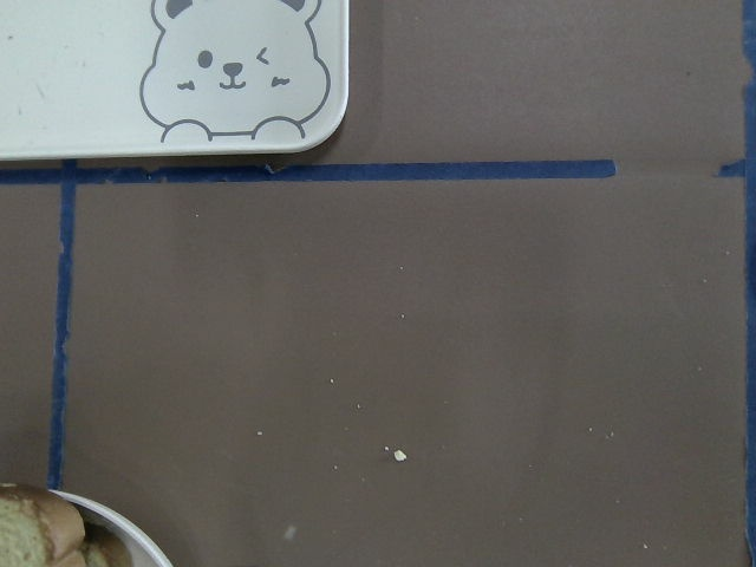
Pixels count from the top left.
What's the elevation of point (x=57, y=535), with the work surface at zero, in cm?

Its height is 5cm.

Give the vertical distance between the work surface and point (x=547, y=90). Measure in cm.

It's 0cm up.

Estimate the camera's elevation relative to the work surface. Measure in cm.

The camera is at 31cm.

